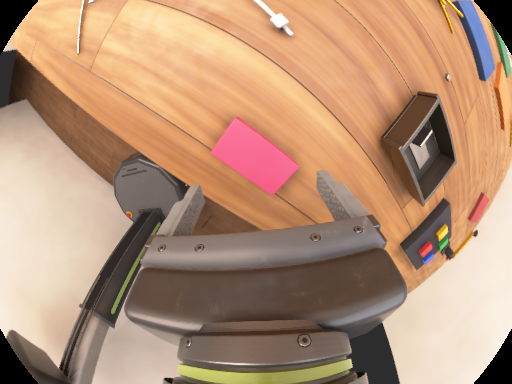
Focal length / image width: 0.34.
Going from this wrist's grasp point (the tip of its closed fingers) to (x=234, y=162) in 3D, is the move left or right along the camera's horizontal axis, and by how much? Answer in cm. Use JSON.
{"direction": "left", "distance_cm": 2.9}

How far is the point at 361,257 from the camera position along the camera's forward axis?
5.4cm

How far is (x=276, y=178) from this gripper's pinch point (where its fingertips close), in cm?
6.5

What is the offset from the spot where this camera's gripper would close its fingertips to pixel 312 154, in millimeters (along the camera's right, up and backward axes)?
(75, 46, -65)

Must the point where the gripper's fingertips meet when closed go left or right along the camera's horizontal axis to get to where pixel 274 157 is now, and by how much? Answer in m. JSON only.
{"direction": "right", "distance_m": 0.020}

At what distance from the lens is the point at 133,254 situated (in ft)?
1.977

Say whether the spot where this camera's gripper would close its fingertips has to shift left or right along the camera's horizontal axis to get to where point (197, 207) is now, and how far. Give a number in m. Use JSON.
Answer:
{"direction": "left", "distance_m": 0.054}

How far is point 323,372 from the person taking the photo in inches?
0.91

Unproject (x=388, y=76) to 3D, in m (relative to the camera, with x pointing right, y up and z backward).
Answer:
(0.192, 0.167, -0.161)

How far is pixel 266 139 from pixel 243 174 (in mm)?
53

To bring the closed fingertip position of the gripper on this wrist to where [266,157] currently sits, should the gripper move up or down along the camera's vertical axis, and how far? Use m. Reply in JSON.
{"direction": "up", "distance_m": 0.036}

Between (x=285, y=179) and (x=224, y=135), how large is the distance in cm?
9.5

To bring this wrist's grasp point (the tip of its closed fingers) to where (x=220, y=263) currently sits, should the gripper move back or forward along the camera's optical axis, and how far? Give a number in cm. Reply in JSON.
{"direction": "back", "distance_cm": 10.0}

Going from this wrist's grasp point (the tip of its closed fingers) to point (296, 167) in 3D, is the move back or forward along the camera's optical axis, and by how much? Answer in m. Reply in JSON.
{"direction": "forward", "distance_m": 0.052}

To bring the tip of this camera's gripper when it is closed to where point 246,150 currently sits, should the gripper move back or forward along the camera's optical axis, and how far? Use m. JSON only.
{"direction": "forward", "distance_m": 0.041}

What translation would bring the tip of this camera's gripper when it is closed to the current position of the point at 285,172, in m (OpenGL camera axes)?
(0.035, 0.019, -0.055)

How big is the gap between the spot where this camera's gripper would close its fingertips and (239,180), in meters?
0.090

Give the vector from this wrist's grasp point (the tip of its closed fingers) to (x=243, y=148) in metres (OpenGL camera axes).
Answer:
(-0.018, 0.046, -0.040)

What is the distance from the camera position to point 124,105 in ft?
0.607

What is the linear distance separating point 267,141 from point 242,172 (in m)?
0.050
